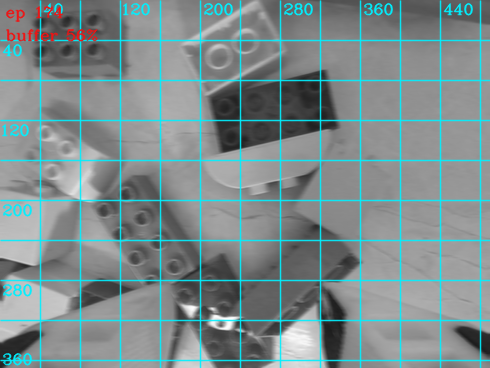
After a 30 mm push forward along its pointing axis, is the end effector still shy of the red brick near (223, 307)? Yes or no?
yes

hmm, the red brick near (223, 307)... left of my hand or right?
left

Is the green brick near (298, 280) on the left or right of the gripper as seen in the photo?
right

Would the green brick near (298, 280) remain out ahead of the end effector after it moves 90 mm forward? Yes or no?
no

